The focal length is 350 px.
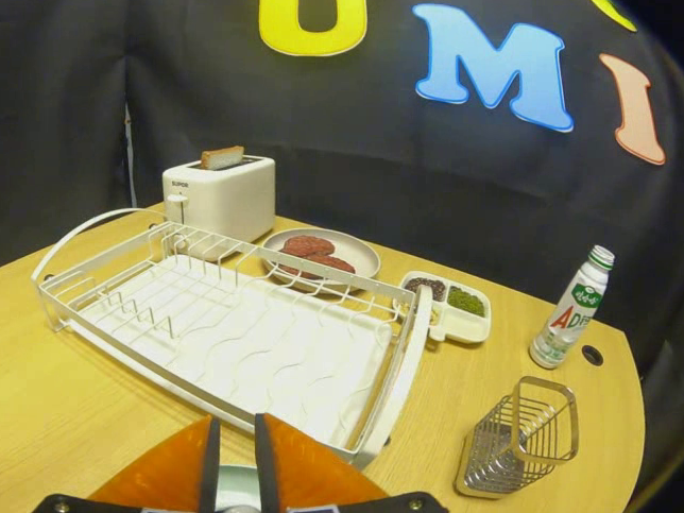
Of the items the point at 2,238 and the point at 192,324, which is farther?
the point at 2,238

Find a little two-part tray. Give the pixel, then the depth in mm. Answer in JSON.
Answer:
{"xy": [456, 329], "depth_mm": 455}

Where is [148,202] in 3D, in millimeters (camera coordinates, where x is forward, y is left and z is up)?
(956, 592, 209)

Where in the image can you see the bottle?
(573, 309)

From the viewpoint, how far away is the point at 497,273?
75.0 cm

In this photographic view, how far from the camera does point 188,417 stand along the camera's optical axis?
254 millimetres

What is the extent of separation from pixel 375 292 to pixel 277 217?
443 mm

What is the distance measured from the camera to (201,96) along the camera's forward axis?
0.774 meters

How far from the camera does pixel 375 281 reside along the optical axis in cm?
40.4

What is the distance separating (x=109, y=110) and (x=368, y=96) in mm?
707

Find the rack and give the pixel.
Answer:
[400,364]

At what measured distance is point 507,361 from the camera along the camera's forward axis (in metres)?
0.425

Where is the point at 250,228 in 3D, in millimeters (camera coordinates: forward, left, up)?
(600, 160, 58)

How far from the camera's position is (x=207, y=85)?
75.7cm

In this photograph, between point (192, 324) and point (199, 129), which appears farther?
point (199, 129)

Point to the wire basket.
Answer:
[519, 439]

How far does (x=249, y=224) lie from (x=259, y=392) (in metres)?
0.370

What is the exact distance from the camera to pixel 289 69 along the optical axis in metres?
0.707

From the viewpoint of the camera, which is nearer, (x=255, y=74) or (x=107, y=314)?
(x=107, y=314)

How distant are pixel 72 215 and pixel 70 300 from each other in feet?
1.876

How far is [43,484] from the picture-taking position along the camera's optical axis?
137 millimetres
